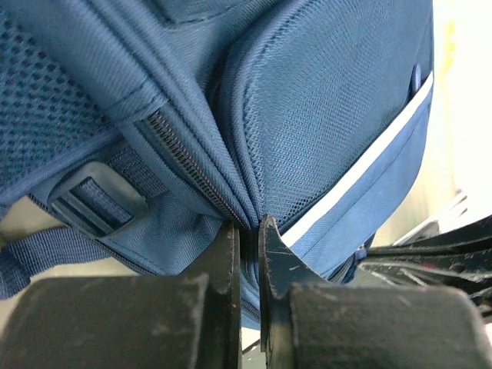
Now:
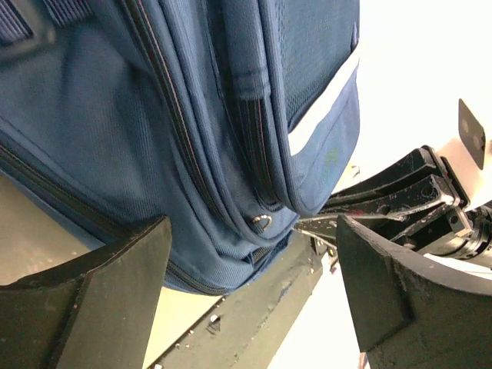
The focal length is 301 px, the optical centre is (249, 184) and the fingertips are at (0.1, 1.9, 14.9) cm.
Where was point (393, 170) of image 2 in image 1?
[473, 229]
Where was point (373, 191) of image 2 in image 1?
[448, 247]
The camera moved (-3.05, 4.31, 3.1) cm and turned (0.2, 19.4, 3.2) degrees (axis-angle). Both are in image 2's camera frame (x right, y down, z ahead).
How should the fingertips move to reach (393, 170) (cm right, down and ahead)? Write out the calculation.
Same point in image 1: (473, 229)
Lens distortion: small
Corrected for the turn = (473, 229) rotated by (-0.2, -19.4, -3.2) degrees = (344, 215)
Parallax in x = 344 - 393 = -49 px
Pixels from centre = 344 - 249 = 95 px
Depth = (focal length × move right - pixels from centre × move ahead) / parallax = (301 × (-3.05) - 95 × 3.1) / (-49) = (-918.05 - 294.5) / (-49) = -1212.55 / (-49) = 24.7 cm
Right of the camera = (x - centre x) × depth / focal length = (393 - 249) × 24.7 / 301 = 11.8 cm
Down from the camera = (y - centre y) × depth / focal length = (170 - 184) × 24.7 / 301 = -1.1 cm
From the fingertips = (right, down, depth) - fingertips = (11.8, -1.1, 24.7) - (0.1, 1.9, 14.9) = (11.7, -3.0, 9.8) cm
Is that point where the fingertips would close? no
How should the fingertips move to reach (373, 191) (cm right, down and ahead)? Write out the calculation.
Same point in image 1: (448, 247)
Lens distortion: small
Corrected for the turn = (448, 247) rotated by (-0.2, -19.4, -3.2) degrees = (327, 232)
Parallax in x = 327 - 373 = -46 px
Pixels from centre = 327 - 249 = 78 px
Depth = (focal length × move right - pixels from centre × move ahead) / parallax = (301 × (-3.05) - 78 × 3.1) / (-46) = (-918.05 - 241.8) / (-46) = -1159.85 / (-46) = 25.2 cm
Right of the camera = (x - centre x) × depth / focal length = (373 - 249) × 25.2 / 301 = 10.4 cm
Down from the camera = (y - centre y) × depth / focal length = (191 - 184) × 25.2 / 301 = 0.6 cm
From the fingertips = (right, down, depth) - fingertips = (10.4, 0.6, 25.2) - (0.1, 1.9, 14.9) = (10.3, -1.3, 10.3) cm
Is that point where the fingertips would close? no
